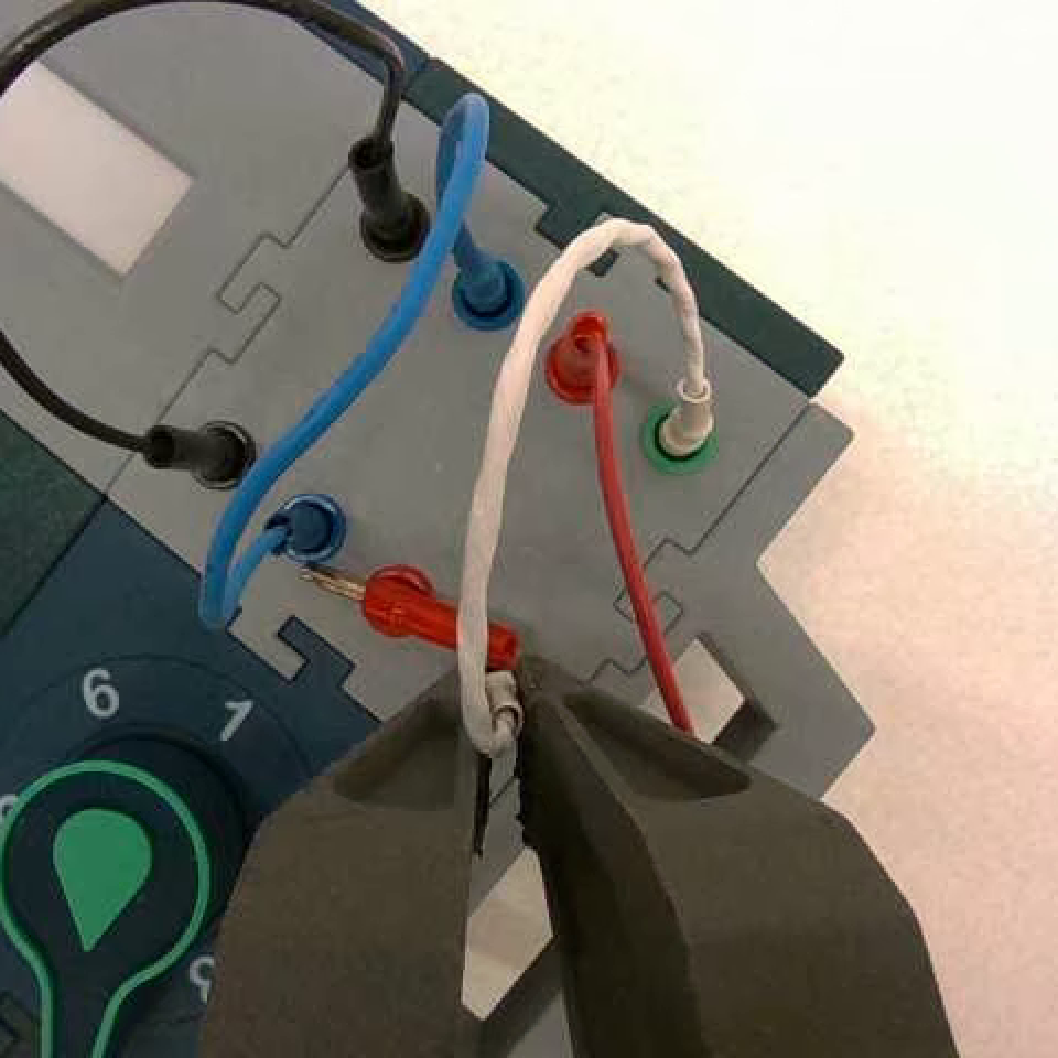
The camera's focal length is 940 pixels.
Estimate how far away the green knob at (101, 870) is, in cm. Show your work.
Actual span ~ 4.2 cm
Opposite edges: (68, 764), (138, 987)
Span in pixels = sqrt((138 - 68)**2 + (987 - 764)**2) = 234 px
Distance from the camera = focal length * actual span / span in pixels = 940 * 4.2 / 234 = 16.9 cm
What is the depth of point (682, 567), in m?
0.18
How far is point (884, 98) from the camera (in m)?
0.26
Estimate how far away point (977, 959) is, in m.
0.25
